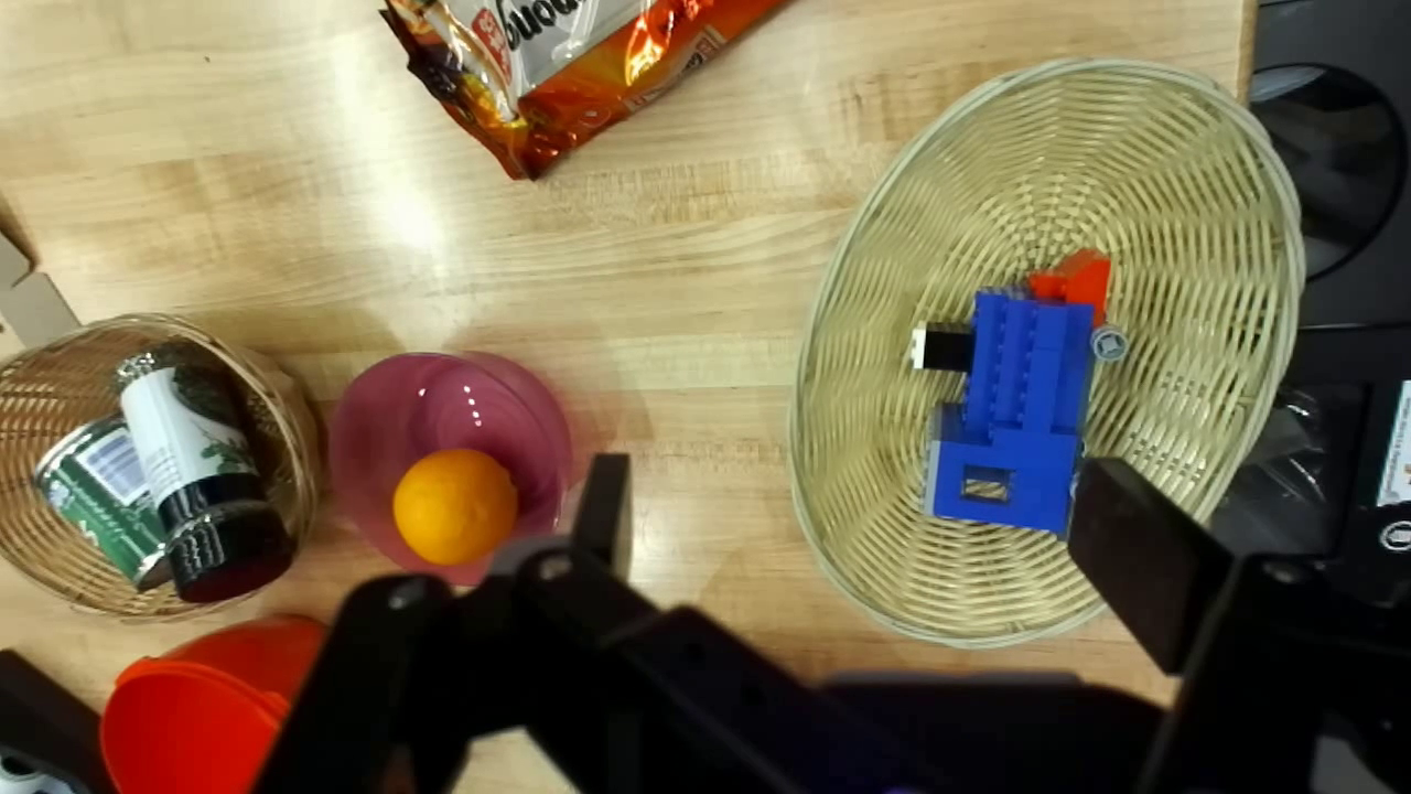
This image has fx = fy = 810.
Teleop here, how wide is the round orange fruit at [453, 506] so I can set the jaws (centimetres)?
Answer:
5.7
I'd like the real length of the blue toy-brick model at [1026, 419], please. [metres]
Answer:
0.086
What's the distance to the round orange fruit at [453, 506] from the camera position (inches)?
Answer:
14.3
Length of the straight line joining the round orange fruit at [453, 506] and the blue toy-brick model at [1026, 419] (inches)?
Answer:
9.6
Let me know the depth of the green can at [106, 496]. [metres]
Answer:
0.393
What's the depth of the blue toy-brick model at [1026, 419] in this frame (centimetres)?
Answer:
29.3
